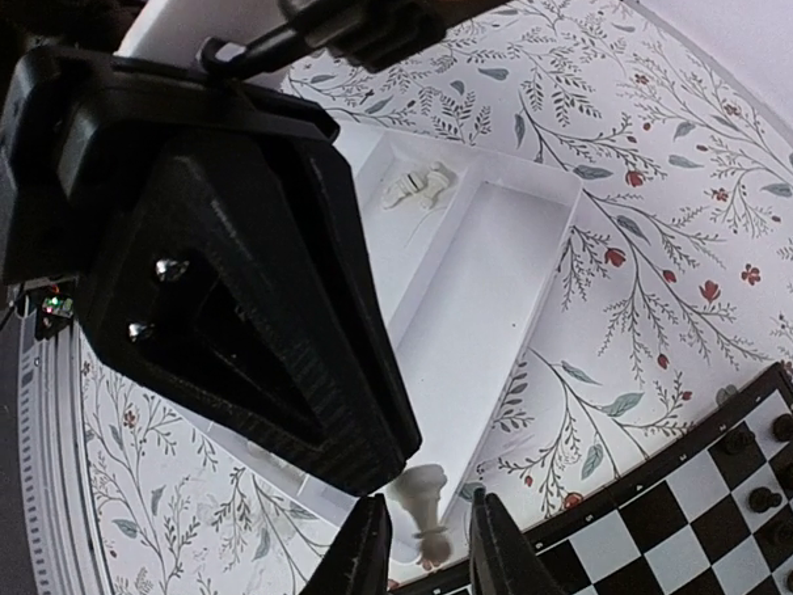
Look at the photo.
* **Wrist camera up/down from the gripper's centerline toward the board at 674,532:** down
* **side shift to align with the white tray at 464,268 (centimetres; positive means left):** -3.0
* **distance, fingertips to the black chessmen at 764,499 (centimetres):** 22.7
* **left or right from the fingertips to the board at 674,532:** right
* **TCP approach offset of the white tray at 464,268 (centimetres):** 22.4
* **fingers to the board at 674,532 forward along the tool axis (centimetres):** 5.6
